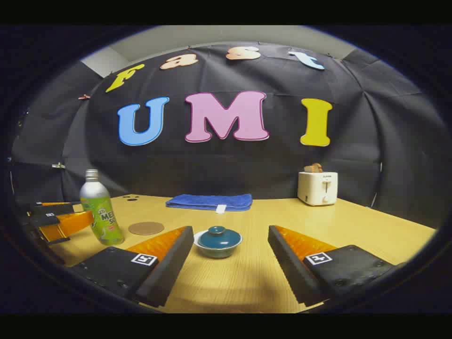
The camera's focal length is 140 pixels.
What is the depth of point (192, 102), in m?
0.52
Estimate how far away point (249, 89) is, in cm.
48.9
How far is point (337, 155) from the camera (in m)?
0.54
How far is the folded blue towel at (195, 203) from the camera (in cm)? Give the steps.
Actual size ≈ 34.2 cm
Opposite edges: (165, 204), (252, 203)
Apparent size = √((252 − 165)² + (204 − 203)²) = 87 px
Distance from the camera = focal length × actual size ÷ apparent size = 140 × 34.2 ÷ 87 = 55.0 cm
